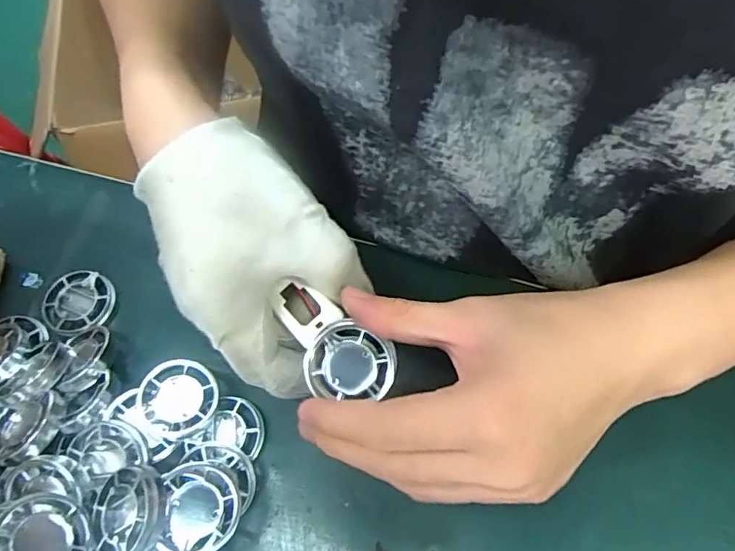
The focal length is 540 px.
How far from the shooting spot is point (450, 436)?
0.193m

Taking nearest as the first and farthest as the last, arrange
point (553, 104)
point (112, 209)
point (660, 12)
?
1. point (660, 12)
2. point (553, 104)
3. point (112, 209)

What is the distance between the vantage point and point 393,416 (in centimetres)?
20.7

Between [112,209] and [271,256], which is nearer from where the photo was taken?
[271,256]

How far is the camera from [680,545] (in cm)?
24.5

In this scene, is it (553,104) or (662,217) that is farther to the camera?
(662,217)

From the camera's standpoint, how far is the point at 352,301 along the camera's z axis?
0.239m

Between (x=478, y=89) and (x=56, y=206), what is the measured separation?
284 mm

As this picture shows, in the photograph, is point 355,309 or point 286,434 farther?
point 286,434

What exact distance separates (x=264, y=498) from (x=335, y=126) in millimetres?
191

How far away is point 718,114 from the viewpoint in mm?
194

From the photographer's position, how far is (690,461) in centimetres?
26.1

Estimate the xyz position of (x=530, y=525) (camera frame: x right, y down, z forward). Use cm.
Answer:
(7.7, 11.8, 25.2)

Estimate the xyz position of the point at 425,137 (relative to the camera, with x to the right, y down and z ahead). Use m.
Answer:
(0.024, -0.056, 0.220)

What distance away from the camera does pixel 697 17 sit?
0.554 ft

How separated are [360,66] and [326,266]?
84mm

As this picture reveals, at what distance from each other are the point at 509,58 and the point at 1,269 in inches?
12.06

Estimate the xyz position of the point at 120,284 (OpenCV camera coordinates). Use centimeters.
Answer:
(-14.4, 0.6, 32.1)

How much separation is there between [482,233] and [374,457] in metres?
0.134

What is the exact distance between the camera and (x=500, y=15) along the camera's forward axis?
19.2 cm

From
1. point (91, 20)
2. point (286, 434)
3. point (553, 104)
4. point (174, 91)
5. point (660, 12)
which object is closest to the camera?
point (660, 12)

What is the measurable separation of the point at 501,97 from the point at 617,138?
0.176 ft

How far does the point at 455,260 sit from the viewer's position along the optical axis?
0.304 m
